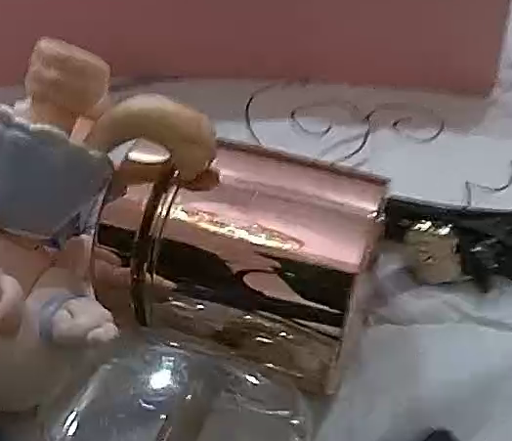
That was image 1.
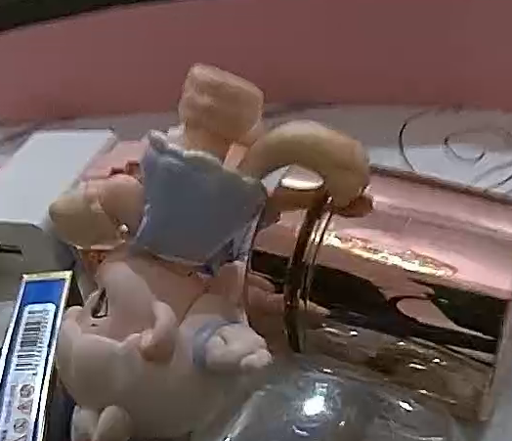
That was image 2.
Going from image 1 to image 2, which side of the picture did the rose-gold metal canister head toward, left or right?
Right
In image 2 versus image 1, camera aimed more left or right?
Left
